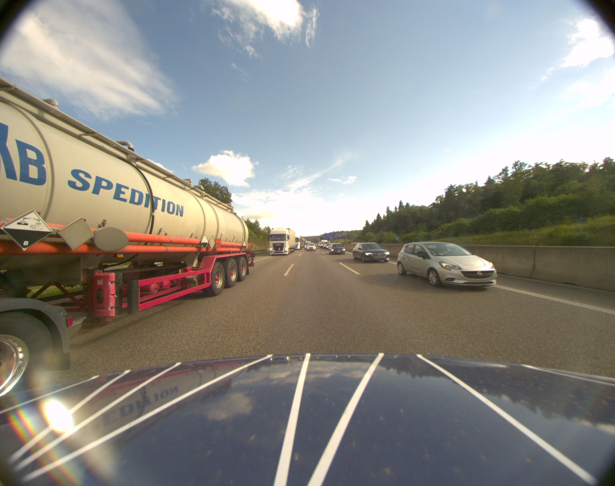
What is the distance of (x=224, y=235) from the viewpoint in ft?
25.7

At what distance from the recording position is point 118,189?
3.59m

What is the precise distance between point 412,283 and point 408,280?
735 mm

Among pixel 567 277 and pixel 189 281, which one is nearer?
pixel 189 281

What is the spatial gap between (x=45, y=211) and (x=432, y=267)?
27.7 feet

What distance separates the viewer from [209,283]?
6111 mm

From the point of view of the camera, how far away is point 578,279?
6477 millimetres

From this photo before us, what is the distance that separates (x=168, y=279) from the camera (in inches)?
276

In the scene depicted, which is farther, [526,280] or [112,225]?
[526,280]

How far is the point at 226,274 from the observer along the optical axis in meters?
7.51

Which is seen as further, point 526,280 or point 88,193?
point 526,280

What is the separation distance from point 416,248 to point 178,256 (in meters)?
7.99

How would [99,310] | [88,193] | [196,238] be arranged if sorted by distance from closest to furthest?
1. [88,193]
2. [99,310]
3. [196,238]

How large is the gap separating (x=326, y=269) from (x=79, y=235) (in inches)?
445

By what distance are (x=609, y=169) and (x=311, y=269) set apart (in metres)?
76.2

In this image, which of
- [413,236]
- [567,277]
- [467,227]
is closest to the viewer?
[567,277]

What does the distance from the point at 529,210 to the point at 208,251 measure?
51.2 m

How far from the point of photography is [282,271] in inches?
523

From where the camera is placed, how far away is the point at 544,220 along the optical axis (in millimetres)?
34318

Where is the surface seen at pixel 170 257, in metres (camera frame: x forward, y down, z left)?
(4.65, 0.25, 2.97)

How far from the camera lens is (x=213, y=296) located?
6344 mm

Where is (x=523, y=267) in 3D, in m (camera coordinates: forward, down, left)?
(8.18, 0.84, -8.14)

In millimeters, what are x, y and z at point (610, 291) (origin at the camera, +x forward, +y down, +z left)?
(5730, 1210, -8000)
